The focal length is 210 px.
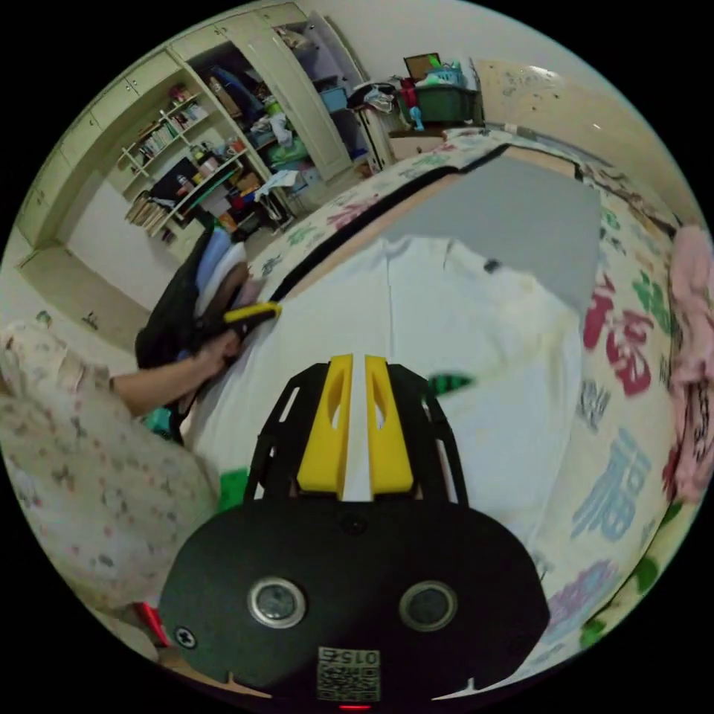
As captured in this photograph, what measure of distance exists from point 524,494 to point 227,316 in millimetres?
740

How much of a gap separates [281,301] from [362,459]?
1.740 feet

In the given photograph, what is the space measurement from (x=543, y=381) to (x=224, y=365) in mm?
825

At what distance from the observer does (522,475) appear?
22.9 centimetres

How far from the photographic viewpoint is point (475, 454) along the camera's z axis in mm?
272

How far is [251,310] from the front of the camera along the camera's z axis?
539 millimetres

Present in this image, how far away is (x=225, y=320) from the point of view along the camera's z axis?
508 mm

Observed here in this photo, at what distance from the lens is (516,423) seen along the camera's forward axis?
0.26 m

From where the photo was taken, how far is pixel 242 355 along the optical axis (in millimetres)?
599

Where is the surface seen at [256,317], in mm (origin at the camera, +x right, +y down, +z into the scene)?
(-287, -135, 546)

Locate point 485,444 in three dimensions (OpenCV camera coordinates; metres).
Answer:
(0.196, 0.121, 0.272)

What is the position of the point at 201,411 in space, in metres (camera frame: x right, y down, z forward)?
(-0.545, 0.163, 0.602)

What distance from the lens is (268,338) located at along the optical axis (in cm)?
57.3

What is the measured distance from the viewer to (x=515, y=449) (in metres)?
0.25

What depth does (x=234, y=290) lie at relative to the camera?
663 millimetres
